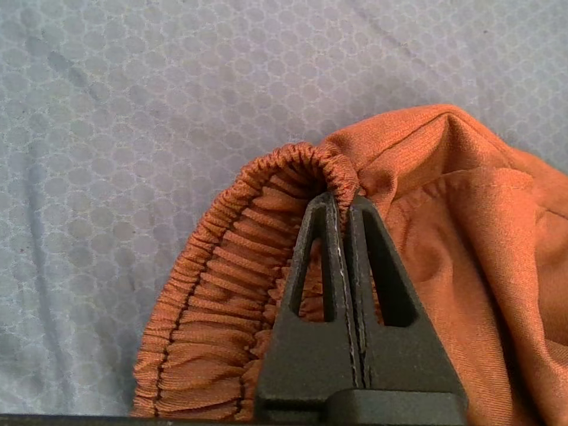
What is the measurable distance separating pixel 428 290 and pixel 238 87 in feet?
0.32

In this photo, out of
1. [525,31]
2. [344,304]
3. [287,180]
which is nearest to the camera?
[344,304]

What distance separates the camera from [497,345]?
0.409 ft

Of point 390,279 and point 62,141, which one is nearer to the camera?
point 390,279

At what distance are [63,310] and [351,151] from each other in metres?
0.10

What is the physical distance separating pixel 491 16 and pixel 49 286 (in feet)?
0.69

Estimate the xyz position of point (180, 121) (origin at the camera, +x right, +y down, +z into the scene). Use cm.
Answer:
(-3.6, -3.2, 13.7)

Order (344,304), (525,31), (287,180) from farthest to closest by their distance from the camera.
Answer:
(525,31)
(287,180)
(344,304)

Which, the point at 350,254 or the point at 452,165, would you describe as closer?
the point at 350,254

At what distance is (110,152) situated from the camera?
13.1 cm

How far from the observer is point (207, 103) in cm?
14.0

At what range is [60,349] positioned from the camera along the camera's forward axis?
0.12 metres

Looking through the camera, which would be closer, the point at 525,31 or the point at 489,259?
the point at 489,259

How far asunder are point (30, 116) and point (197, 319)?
84 millimetres

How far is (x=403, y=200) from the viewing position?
0.457 ft

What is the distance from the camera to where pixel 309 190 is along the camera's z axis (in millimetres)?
124

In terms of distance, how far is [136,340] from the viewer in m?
0.13

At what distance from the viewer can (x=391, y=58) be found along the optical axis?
15.8 cm

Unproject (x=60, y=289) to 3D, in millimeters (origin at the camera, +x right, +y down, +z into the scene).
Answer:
(-70, 24, 124)

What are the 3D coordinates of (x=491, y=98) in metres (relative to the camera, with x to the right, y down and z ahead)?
(0.093, -0.051, 0.167)

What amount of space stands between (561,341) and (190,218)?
15.7 cm

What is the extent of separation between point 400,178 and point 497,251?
0.132 ft

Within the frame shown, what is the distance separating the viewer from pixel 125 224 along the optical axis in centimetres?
13.0
